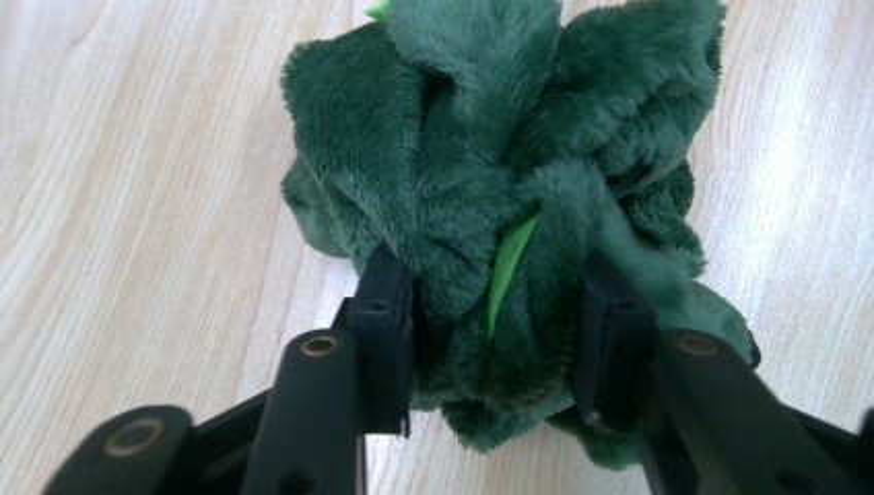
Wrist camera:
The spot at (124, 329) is 0.0 cm above the table.
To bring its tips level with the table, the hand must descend 4.7 cm.
